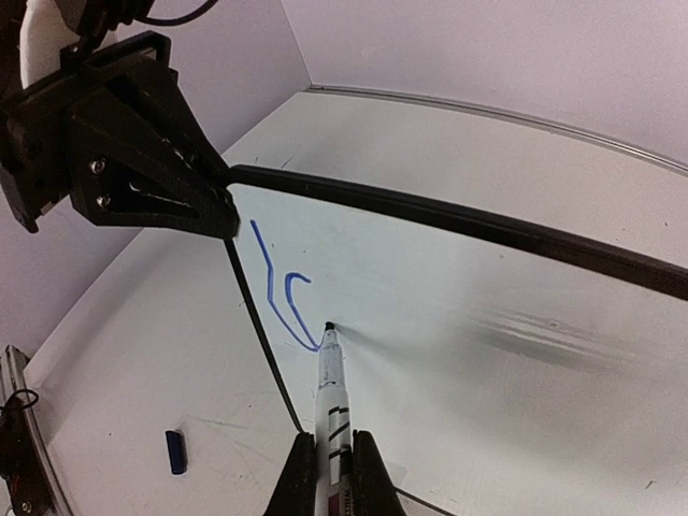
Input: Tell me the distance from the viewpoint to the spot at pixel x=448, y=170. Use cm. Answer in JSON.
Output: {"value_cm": 41.9}
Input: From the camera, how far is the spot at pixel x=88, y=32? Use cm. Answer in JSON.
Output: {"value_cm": 9.0}
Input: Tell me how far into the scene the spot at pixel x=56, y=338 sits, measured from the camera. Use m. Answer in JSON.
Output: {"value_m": 0.441}
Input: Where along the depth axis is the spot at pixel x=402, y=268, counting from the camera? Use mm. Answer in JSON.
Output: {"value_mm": 105}
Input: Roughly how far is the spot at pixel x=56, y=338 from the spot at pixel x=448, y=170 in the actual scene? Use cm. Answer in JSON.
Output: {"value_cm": 60.0}
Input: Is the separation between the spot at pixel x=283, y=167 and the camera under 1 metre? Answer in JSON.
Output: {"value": true}
